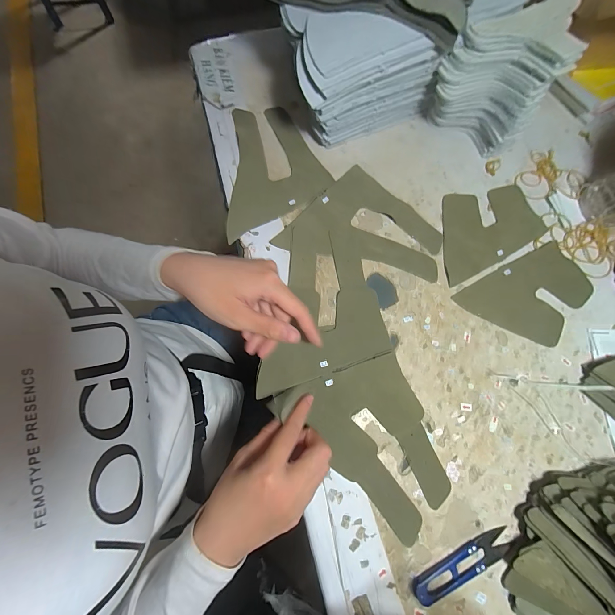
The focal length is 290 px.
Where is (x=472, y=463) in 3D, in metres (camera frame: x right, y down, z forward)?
(0.164, 0.155, 0.289)

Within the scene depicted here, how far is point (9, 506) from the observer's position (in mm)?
137

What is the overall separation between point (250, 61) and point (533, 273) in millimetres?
468

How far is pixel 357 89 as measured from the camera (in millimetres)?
296

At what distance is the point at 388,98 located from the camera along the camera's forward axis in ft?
1.095

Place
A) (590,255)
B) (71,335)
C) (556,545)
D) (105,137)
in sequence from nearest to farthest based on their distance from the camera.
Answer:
(71,335)
(556,545)
(590,255)
(105,137)

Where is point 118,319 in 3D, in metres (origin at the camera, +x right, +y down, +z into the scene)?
(-0.143, 0.009, 0.219)

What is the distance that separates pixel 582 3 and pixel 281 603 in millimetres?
689

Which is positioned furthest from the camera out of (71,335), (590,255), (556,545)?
(590,255)

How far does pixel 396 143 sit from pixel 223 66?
26.4 centimetres

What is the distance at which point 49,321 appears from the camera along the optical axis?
0.593ft

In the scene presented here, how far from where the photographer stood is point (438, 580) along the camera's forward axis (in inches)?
10.25

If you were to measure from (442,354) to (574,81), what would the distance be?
400mm

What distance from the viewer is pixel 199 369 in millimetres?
367

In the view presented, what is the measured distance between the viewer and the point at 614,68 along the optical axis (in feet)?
1.269

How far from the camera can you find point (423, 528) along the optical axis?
272mm

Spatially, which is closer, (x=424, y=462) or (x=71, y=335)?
(x=71, y=335)

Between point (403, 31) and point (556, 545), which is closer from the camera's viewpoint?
point (556, 545)

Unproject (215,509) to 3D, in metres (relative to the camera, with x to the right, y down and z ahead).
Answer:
(-0.073, 0.161, 0.230)

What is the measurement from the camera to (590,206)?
358mm

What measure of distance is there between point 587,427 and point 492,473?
0.380 feet

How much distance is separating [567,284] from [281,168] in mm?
367
